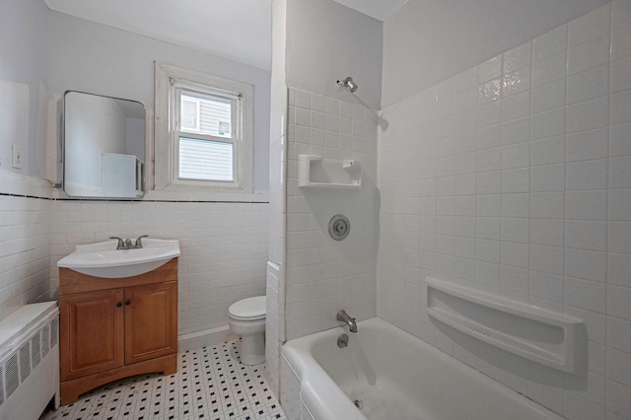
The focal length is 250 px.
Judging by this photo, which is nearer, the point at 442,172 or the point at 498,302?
the point at 498,302

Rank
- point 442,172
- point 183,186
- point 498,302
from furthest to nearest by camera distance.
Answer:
point 183,186, point 442,172, point 498,302

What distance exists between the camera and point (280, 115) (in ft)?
4.79

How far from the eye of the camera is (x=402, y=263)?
61.7 inches

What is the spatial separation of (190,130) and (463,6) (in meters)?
2.12

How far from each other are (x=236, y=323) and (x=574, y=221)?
197cm

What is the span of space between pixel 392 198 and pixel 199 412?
1.74 metres

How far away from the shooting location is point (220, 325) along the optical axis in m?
2.24

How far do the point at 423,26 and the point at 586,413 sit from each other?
1934 mm

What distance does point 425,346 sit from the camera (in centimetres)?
139

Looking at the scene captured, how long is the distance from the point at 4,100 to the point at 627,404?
9.64 ft

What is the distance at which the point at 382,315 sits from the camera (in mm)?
1716

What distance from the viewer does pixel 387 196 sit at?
167 cm

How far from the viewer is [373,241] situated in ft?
5.71

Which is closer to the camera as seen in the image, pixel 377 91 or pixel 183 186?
pixel 377 91

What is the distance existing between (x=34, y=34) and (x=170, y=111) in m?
0.81

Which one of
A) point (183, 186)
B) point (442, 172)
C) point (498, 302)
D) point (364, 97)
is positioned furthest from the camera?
point (183, 186)

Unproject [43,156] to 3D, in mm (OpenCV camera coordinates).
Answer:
(-1849, -366, 1674)

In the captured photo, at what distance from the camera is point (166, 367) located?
172cm

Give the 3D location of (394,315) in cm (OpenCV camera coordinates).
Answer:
(52, 69, 162)

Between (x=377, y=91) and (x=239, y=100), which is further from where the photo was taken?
(x=239, y=100)

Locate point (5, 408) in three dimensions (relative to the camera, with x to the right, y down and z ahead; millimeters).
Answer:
(-1294, 829, 1026)

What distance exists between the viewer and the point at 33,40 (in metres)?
1.54
